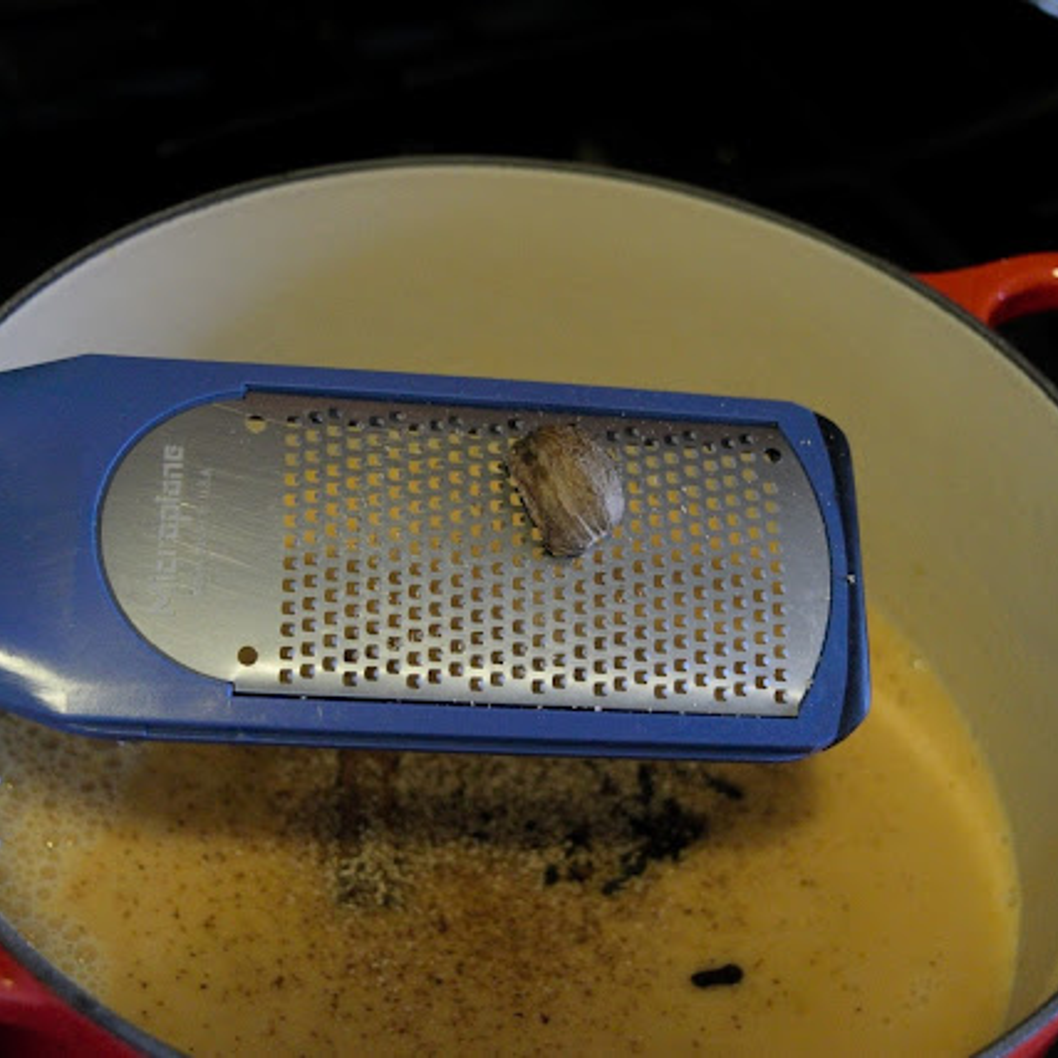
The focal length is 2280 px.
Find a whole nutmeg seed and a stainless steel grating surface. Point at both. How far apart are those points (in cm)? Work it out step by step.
Whole nutmeg seed: pixel (568, 486), depth ≈ 41.8 cm
Stainless steel grating surface: pixel (469, 558), depth ≈ 42.4 cm
Offset across the image ≈ 2.3 cm
Depth offset = 42.4 - 41.8 = 0.6 cm
Straight-line distance = √(offset across the image² + depth offset²) = √(2.3² + 0.6²) = 2.4 cm
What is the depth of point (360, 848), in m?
0.472
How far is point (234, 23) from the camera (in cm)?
51.8
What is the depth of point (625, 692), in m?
0.415
